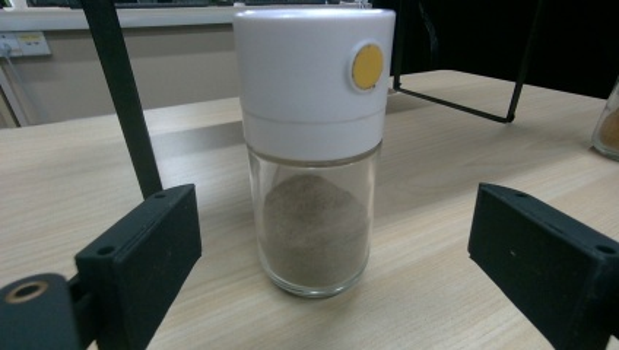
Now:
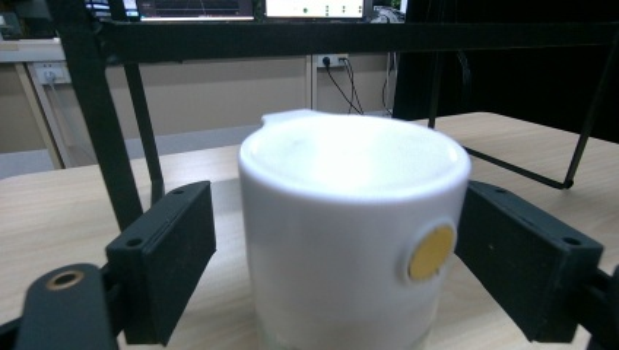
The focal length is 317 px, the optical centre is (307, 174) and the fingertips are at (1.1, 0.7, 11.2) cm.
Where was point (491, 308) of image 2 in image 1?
[438, 199]
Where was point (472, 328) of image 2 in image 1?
[423, 212]
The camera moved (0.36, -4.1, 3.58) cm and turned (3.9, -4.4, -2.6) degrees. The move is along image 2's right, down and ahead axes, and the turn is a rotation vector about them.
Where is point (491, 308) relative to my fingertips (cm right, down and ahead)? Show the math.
In image 1: (438, 199)
Lens distortion: small
With the camera's turn undone = (438, 199) rotated by (-3.9, 4.4, 2.6) degrees = (467, 229)
Disparity in y = 229 - 308 = -79 px
Pixels from centre = 229 - 174 = 55 px
Depth = (focal length · move down - pixels from centre · move ahead) / disparity = (317 · (-4.1) - 55 · 3.58) / (-79) = (-1299.7 - 196.9) / (-79) = -1496.6 / (-79) = 18.9 cm
Right of the camera = (x - centre x) · depth / focal length = (491 - 307) · 18.9 / 317 = 11.0 cm
Down from the camera = (y - centre y) · depth / focal length = (308 - 174) · 18.9 / 317 = 8.0 cm
From the fingertips = (right, down, depth) - fingertips = (11.0, 8.0, 18.9) - (1.1, 0.7, 11.2) = (9.9, 7.3, 7.7) cm
Between the fingers? no
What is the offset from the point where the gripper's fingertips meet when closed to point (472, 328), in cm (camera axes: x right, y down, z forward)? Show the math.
In image 1: (423, 212)
Lens distortion: small
With the camera's turn undone = (423, 212) rotated by (-3.9, 4.4, 2.6) degrees = (451, 242)
Disparity in y = 242 - 328 = -86 px
Pixels from centre = 242 - 174 = 68 px
Depth = (focal length · move down - pixels from centre · move ahead) / disparity = (317 · (-4.1) - 68 · 3.58) / (-86) = (-1299.7 - 243.44) / (-86) = -1543.14 / (-86) = 17.9 cm
Right of the camera = (x - centre x) · depth / focal length = (472 - 307) · 17.9 / 317 = 9.3 cm
Down from the camera = (y - centre y) · depth / focal length = (328 - 174) · 17.9 / 317 = 8.7 cm
From the fingertips = (right, down, depth) - fingertips = (9.3, 8.7, 17.9) - (1.1, 0.7, 11.2) = (8.2, 8.0, 6.7) cm
Between the fingers? no
